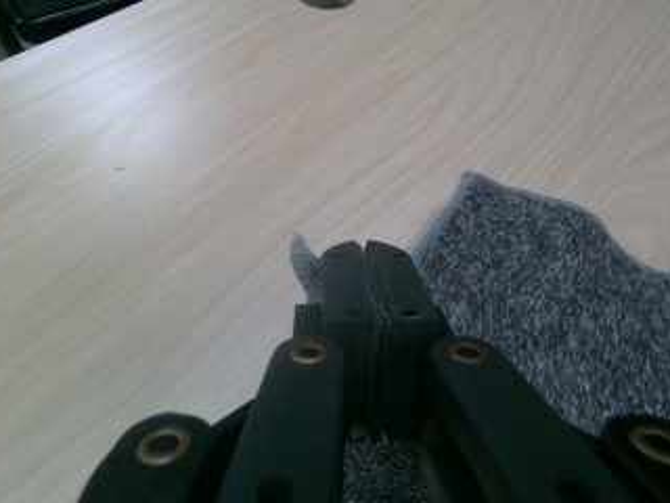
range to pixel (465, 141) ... 0.279 m.
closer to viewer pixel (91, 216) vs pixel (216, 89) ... Pixel (91, 216).
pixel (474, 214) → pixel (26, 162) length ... 0.243 m.
